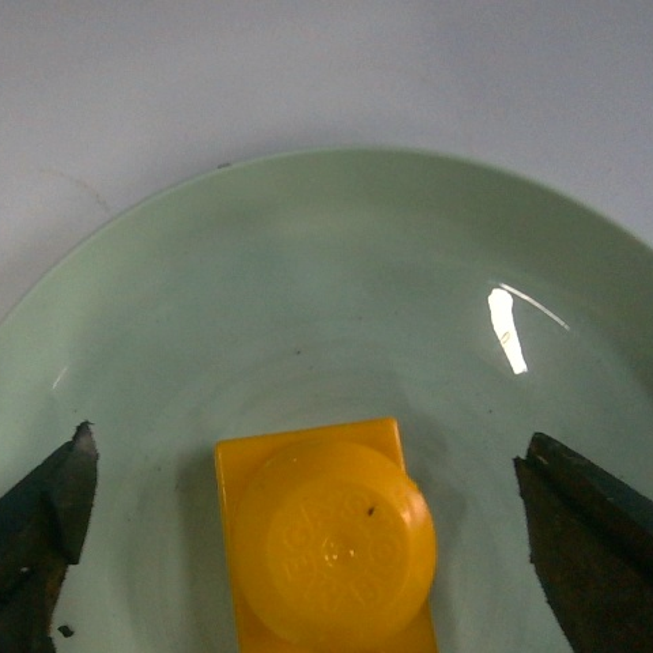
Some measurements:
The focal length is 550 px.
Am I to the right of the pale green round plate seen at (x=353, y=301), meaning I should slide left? No
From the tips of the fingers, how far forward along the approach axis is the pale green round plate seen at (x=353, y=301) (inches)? 1.7 in
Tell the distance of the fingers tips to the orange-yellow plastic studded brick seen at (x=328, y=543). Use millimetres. 19 mm
